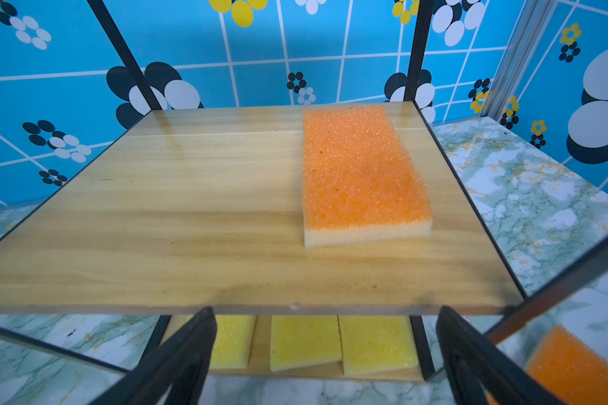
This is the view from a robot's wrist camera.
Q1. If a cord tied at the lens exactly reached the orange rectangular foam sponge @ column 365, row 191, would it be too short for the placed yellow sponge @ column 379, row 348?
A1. yes

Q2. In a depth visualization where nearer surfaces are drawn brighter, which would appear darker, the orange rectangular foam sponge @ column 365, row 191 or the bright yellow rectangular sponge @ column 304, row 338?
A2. the bright yellow rectangular sponge

